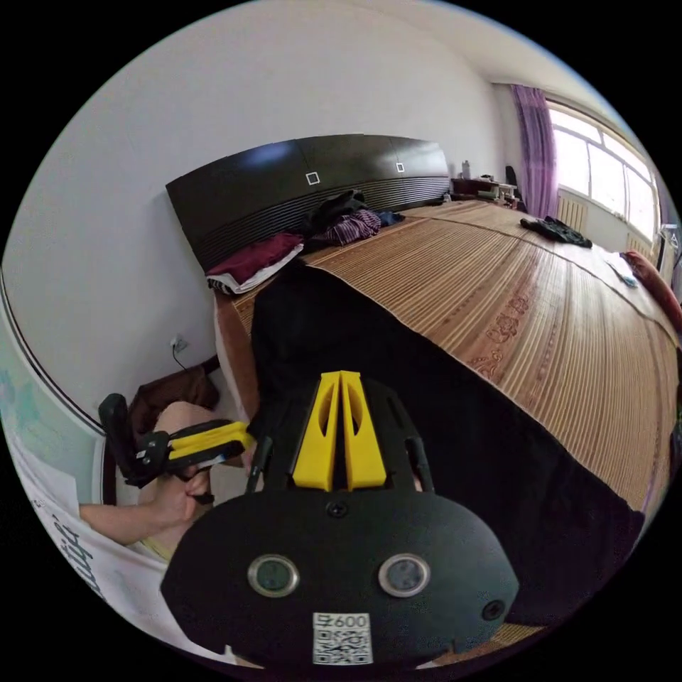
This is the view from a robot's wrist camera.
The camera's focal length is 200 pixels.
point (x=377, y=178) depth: 124.9 cm
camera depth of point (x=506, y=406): 23.4 cm
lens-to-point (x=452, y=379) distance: 29.7 cm
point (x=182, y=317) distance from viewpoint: 117.4 cm
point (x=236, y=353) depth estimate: 49.5 cm
